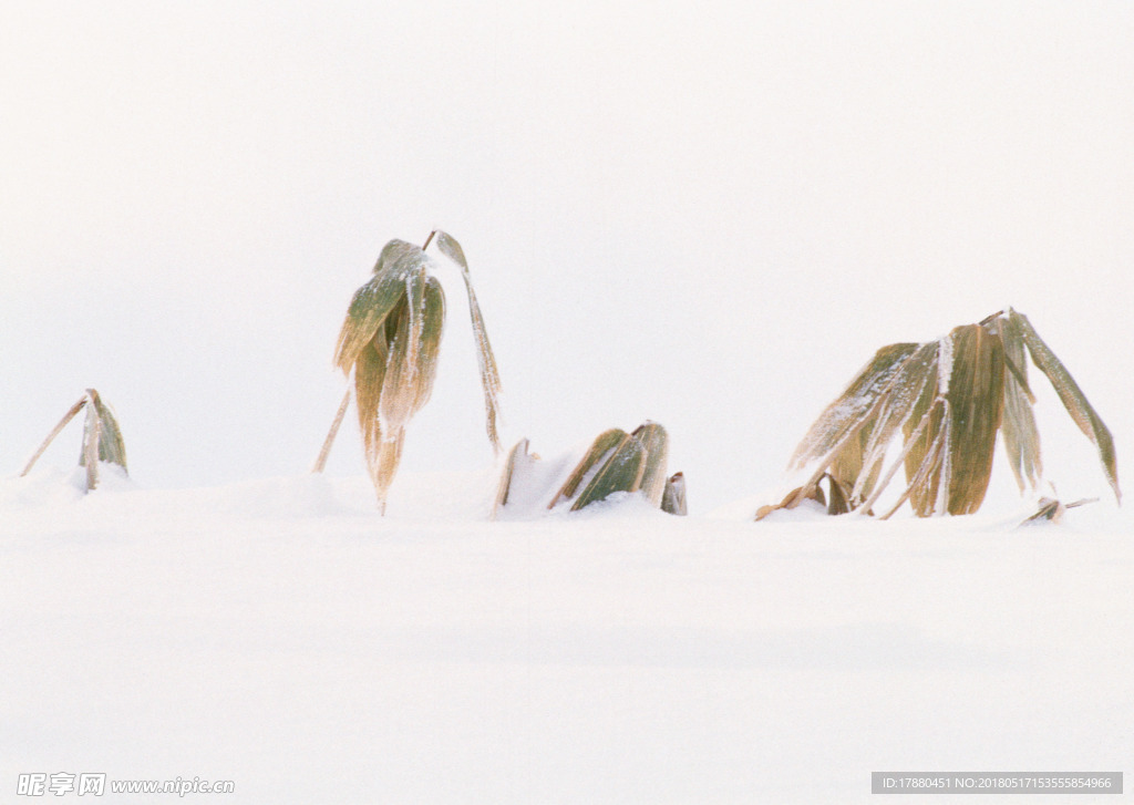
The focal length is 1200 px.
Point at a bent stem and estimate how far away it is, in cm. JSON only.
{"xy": [331, 434], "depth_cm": 125.0}
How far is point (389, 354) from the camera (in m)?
1.178
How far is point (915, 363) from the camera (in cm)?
121.1
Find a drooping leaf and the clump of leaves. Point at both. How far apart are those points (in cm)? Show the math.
Drooping leaf: pixel (481, 339), depth ≈ 122.1 cm
Clump of leaves: pixel (940, 420), depth ≈ 122.2 cm
Difference across the image ≈ 47.4 cm
Depth difference = 122.2 - 122.1 = 0.1 cm
Total distance = √(difference across the image² + depth difference²) = √(47.4² + 0.1²) = 47.4 cm
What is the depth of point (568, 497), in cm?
119.4
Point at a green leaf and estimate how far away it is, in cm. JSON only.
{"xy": [1072, 396], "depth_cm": 120.4}
